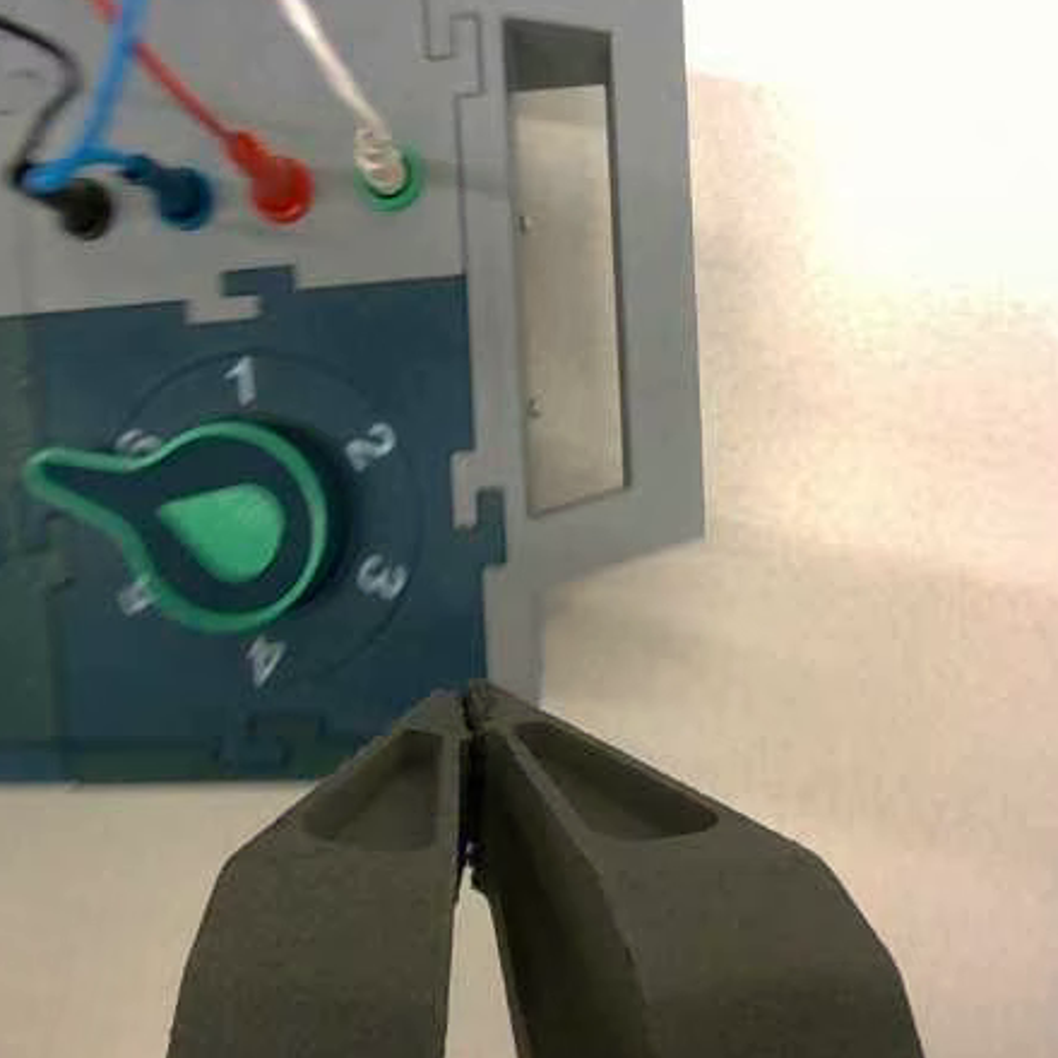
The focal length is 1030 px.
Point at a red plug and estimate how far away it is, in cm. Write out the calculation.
Pixel: (280, 181)
Edge pixels: (230, 137), (305, 212)
Apparent size = √((305 − 230)² + (212 − 137)²) = 106 px
Physical size ≈ 2.3 cm
Distance from the camera = focal length × physical size / apparent size = 1030 × 2.3 / 106 = 22.3 cm
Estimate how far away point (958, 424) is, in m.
0.280
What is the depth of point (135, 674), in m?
0.236
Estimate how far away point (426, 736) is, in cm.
11.3
